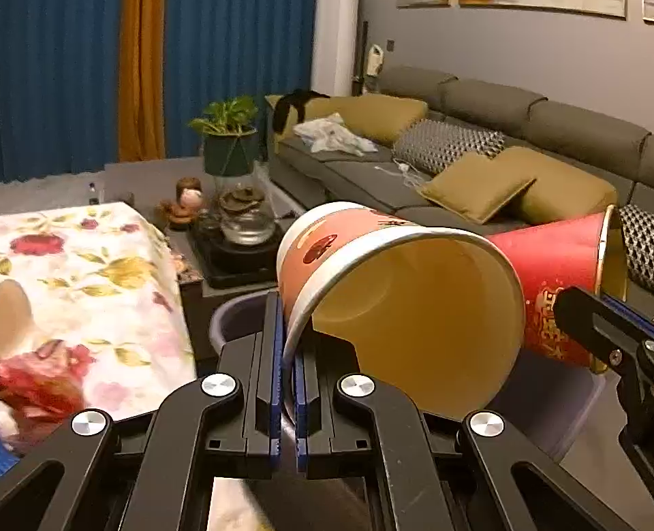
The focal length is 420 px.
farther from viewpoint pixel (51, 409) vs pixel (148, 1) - pixel (148, 1)
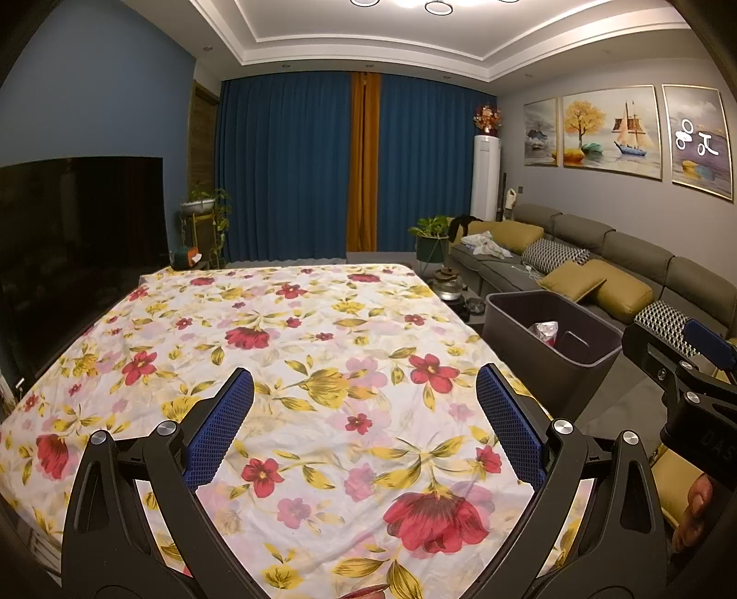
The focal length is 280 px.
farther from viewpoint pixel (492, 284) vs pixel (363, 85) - pixel (363, 85)
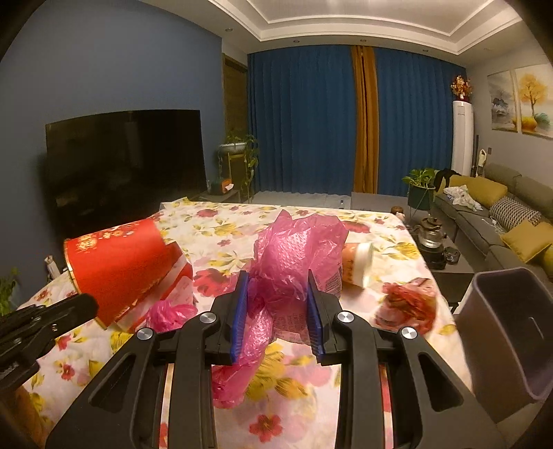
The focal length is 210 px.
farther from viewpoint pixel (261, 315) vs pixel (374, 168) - pixel (374, 168)
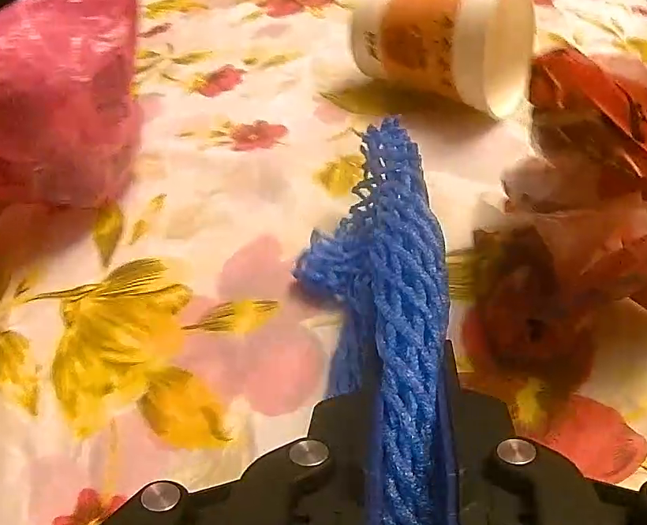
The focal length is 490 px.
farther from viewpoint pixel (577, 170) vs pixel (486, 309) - pixel (486, 309)
